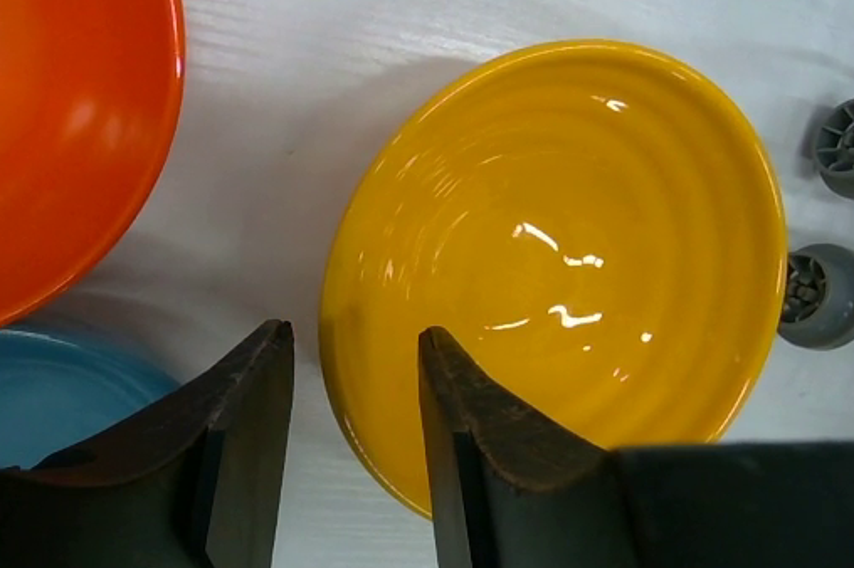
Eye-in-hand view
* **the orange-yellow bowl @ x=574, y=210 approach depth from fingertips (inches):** 1.9
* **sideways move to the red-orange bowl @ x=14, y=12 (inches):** left: 2.9
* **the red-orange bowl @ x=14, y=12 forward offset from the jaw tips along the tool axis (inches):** 2.0
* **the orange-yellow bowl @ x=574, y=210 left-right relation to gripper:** right
